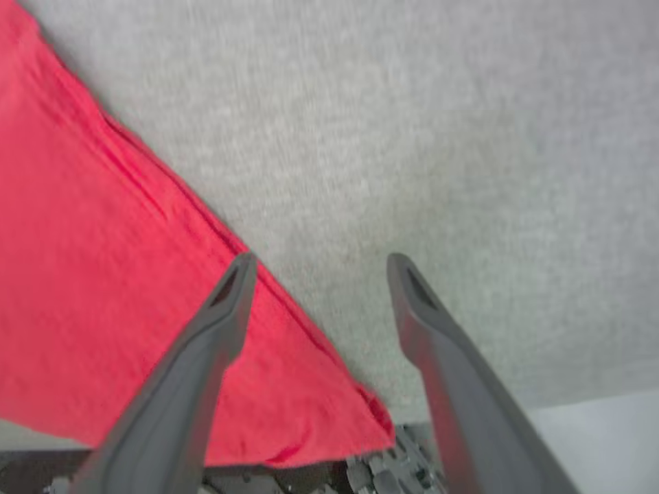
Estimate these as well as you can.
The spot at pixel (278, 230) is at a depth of 13.3 centimeters.
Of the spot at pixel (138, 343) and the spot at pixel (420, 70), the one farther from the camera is the spot at pixel (138, 343).
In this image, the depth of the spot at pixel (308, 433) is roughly 14.1 centimeters.
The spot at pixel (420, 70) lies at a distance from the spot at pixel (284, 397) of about 14.0 centimeters.
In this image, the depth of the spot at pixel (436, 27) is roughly 12.5 centimeters.
